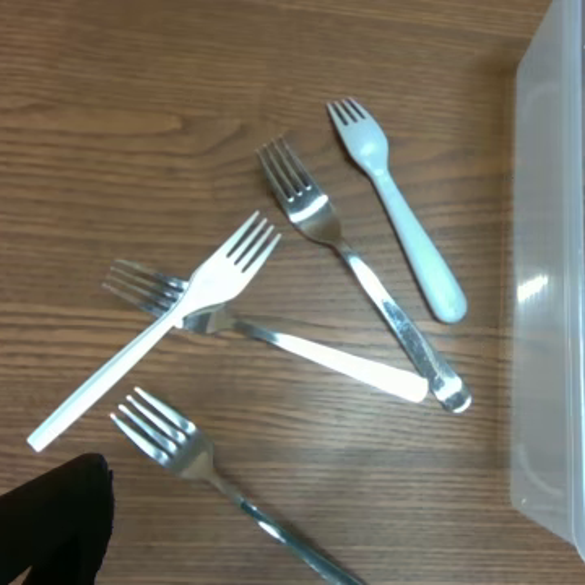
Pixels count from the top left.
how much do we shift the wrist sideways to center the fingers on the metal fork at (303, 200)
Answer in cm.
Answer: left by 4.1 cm
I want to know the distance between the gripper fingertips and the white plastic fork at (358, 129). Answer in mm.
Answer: 270 mm
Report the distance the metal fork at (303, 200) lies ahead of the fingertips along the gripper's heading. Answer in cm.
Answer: 23.6 cm
